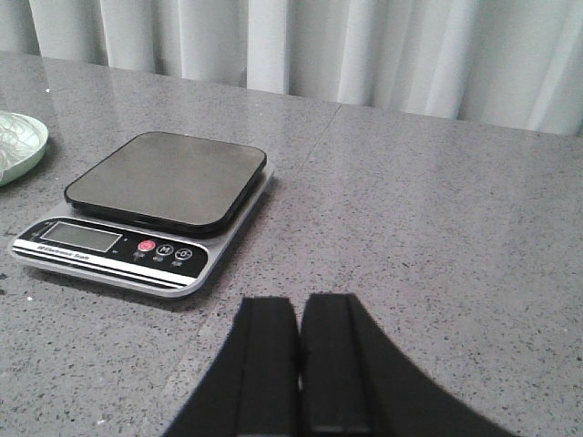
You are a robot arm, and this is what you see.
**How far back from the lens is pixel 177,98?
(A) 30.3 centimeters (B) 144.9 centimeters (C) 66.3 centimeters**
C

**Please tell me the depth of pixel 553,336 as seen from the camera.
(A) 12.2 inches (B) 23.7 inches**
A

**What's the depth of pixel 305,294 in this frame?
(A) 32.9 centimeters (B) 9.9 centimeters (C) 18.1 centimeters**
A

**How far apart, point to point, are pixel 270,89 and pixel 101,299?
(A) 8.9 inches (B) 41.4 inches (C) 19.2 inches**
C

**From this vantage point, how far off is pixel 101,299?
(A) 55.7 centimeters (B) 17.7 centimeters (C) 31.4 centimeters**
C

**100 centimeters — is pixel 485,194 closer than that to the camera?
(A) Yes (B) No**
A

